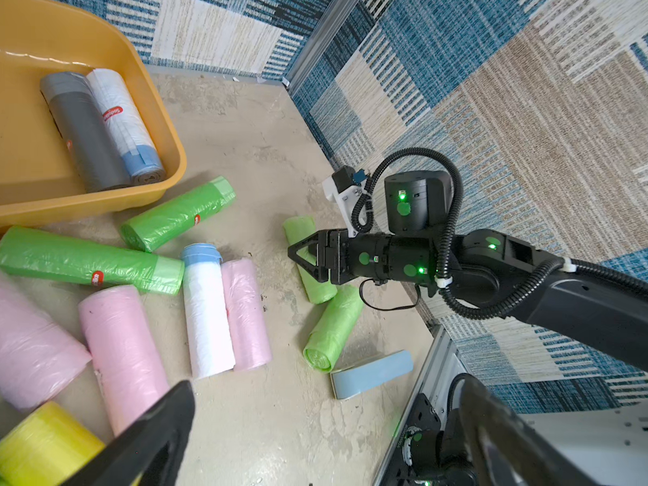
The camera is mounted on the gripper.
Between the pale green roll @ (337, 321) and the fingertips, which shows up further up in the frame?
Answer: the pale green roll @ (337, 321)
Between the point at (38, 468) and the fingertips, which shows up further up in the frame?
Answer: the fingertips
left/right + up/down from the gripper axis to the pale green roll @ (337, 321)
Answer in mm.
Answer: 14 millimetres right and 211 millimetres down
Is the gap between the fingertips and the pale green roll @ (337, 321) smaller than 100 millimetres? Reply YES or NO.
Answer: NO
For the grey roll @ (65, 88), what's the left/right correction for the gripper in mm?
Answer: 298 millimetres left
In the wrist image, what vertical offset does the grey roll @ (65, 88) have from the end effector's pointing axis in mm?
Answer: 89 millimetres up
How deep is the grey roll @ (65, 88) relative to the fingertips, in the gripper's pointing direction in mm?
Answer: 283 millimetres
